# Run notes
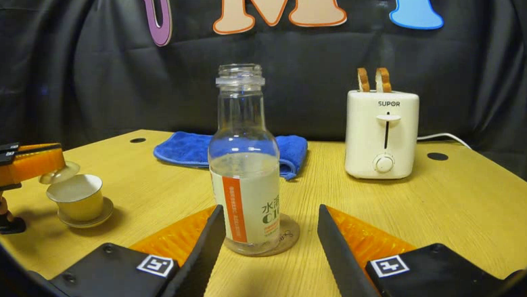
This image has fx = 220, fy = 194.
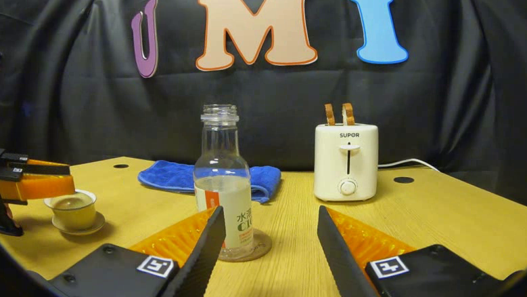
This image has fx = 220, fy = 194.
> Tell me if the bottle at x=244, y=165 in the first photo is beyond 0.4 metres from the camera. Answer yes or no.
no
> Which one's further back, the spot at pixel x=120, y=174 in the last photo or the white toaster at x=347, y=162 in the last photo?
the spot at pixel x=120, y=174 in the last photo
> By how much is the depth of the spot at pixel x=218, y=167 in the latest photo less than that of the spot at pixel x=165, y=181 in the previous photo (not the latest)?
0.165 metres
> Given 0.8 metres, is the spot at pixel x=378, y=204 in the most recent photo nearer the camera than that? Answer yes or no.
yes
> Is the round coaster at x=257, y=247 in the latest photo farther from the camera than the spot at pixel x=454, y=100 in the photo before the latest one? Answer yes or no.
no
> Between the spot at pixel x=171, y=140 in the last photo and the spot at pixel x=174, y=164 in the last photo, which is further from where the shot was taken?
the spot at pixel x=171, y=140 in the last photo
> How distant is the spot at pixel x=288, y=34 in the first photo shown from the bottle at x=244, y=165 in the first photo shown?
0.494 metres
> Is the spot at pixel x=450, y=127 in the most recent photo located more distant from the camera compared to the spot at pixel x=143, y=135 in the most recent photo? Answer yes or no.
no
